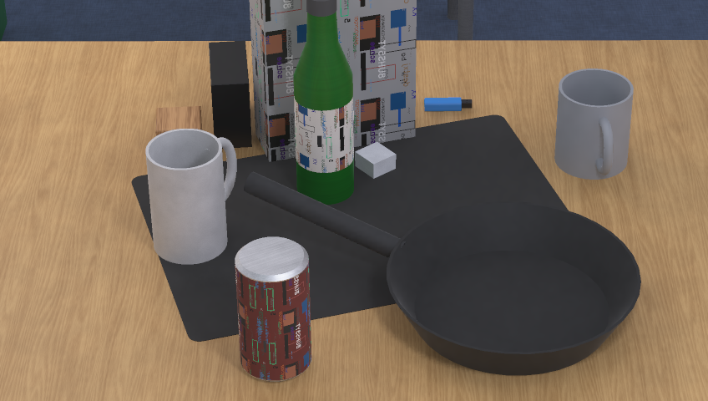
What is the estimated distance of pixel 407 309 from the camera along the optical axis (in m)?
1.784

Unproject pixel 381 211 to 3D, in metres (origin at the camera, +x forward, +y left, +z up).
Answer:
(1.956, -0.028, -0.012)

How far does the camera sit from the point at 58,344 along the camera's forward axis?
1784mm

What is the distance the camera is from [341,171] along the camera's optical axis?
1.950 metres

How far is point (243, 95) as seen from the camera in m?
2.021

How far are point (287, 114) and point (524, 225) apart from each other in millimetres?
292

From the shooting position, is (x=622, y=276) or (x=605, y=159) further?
(x=605, y=159)

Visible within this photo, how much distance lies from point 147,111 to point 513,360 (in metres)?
0.609

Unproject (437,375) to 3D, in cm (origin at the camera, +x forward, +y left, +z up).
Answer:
(174.1, -7.7, -16.1)

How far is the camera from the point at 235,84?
201.3 centimetres

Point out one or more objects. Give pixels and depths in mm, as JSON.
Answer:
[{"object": "can", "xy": [274, 308], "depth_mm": 1683}, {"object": "bottle", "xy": [324, 110], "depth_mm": 1902}]

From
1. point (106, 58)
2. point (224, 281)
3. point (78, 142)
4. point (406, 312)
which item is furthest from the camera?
point (106, 58)

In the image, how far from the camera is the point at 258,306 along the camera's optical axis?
5.524 ft

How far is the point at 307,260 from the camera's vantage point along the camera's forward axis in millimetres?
1690

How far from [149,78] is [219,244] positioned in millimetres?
356

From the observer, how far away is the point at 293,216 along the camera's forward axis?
6.399 feet

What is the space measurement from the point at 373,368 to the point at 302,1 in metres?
0.409

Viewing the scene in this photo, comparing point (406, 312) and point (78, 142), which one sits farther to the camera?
point (78, 142)
